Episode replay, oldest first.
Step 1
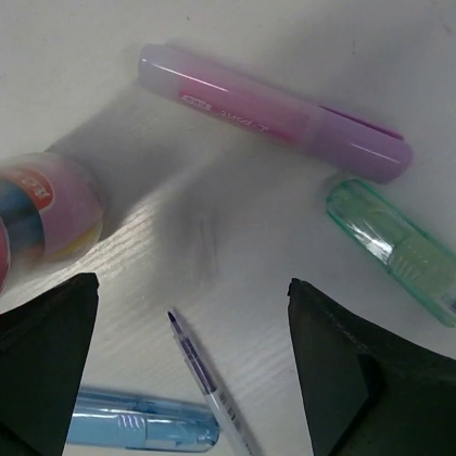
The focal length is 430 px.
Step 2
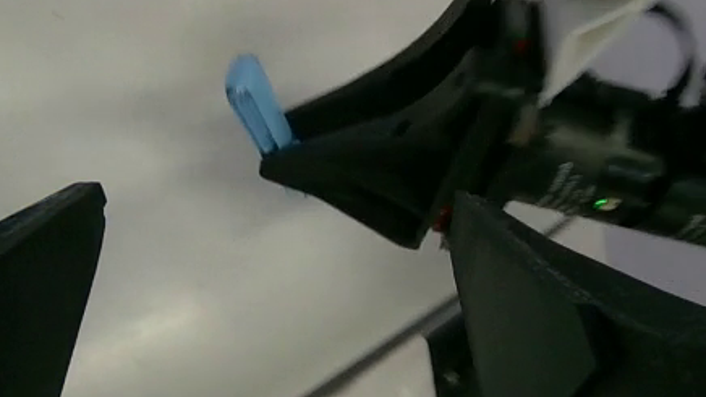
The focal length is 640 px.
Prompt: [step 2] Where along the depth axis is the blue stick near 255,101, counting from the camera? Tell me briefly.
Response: 283 mm.

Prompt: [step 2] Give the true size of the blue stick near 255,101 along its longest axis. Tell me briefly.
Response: Around 46 mm, longest side.

